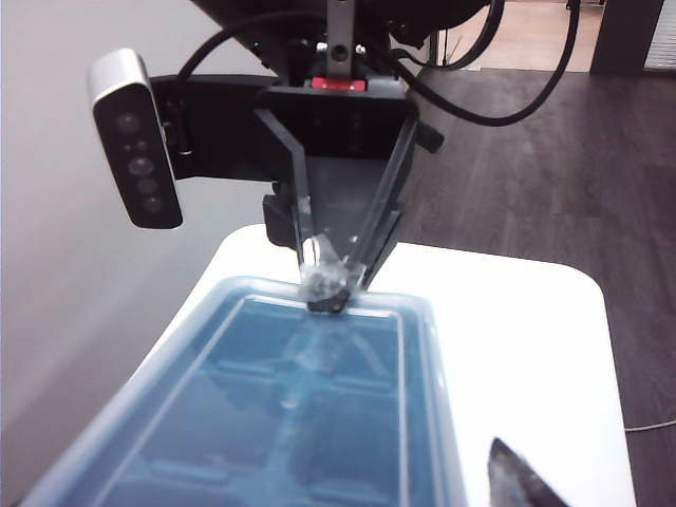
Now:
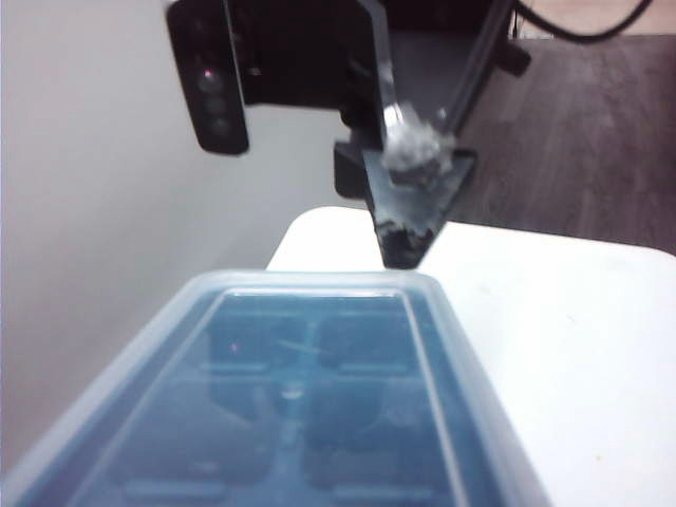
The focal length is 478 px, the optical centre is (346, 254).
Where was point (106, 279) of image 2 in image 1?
[19, 297]
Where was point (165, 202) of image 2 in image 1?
[87, 216]
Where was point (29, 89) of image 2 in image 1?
out of view
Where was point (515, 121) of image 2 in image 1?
[445, 146]
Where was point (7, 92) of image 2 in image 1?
out of view
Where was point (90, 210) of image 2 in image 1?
[3, 223]
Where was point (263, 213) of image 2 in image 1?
[195, 230]
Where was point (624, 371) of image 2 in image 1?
[535, 374]
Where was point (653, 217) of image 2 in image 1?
[568, 237]
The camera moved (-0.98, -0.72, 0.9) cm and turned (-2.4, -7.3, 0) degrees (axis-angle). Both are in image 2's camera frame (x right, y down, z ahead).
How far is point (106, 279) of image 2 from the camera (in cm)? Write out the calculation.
Same point in image 1: (19, 297)
Lens distortion: small
Without the rotation = (19, 297) rotated by (2.4, 7.3, 0) degrees = (102, 274)
Shift in y = 274 − 279 = -5 px, too small to triangulate
Depth ≈ 75.4 cm
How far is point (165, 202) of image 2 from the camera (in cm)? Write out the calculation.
Same point in image 1: (87, 216)
Lens distortion: small
Without the rotation = (87, 216) rotated by (2.4, 7.3, 0) degrees = (160, 199)
Shift in x = 160 − 165 = -5 px, too small to triangulate
Depth ≈ 82.8 cm
